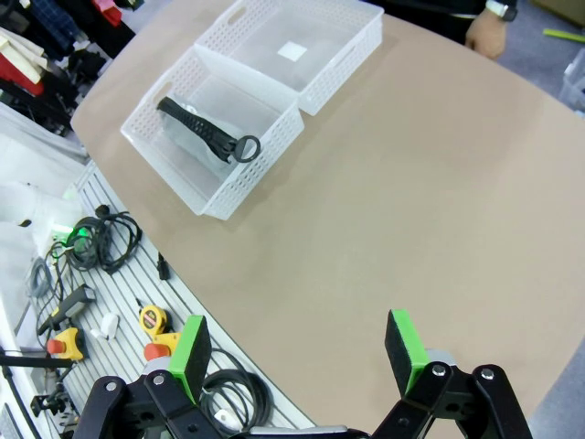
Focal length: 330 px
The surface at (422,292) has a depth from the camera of 38.8 cm.
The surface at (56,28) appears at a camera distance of 118.0 cm.
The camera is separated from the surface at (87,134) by 72.0 cm.
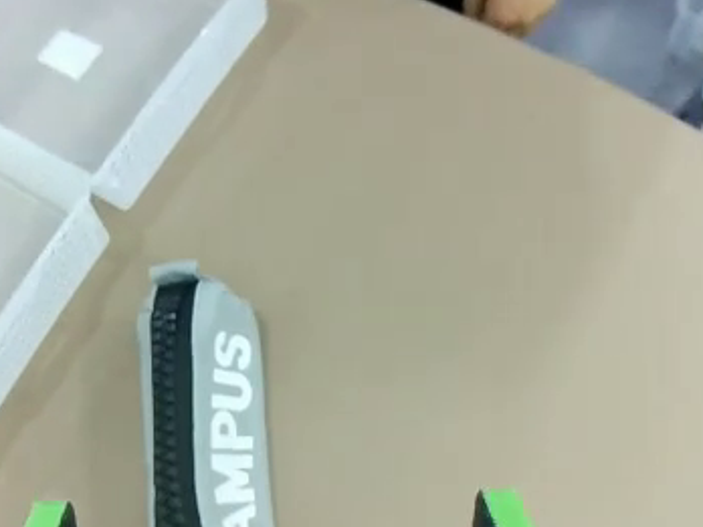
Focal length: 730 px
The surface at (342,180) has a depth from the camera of 51.0 cm.
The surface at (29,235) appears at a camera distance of 50.5 cm.
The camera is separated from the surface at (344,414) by 45.5 cm.
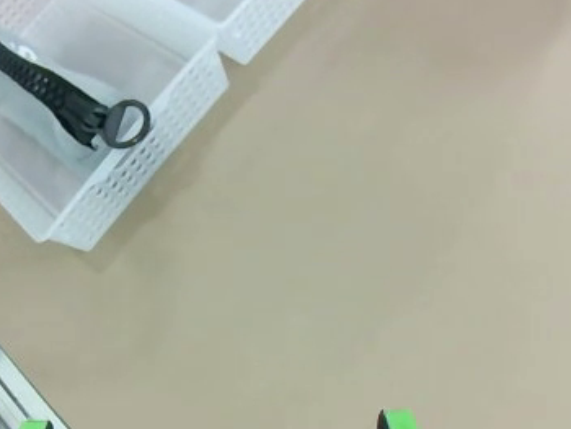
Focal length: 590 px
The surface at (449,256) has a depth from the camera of 42.6 cm.
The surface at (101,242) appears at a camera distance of 48.9 cm.
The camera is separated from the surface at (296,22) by 52.3 cm.
